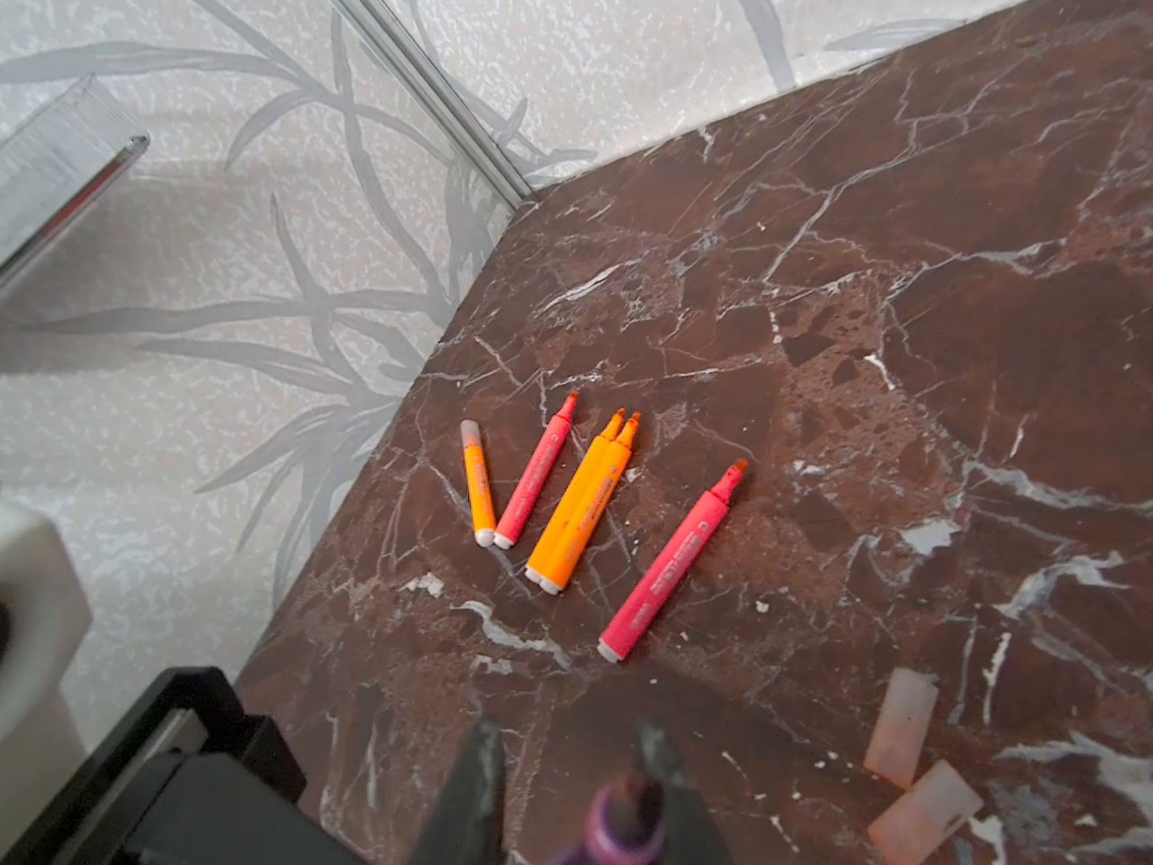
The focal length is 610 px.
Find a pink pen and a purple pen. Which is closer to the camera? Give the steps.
Pink pen: pixel (709, 513), depth ≈ 32.2 cm
Purple pen: pixel (619, 819), depth ≈ 7.9 cm
Comparison: 7.9 < 32.2
Answer: purple pen
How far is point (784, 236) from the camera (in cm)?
42.6
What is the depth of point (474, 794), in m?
0.07
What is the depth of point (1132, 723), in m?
0.19
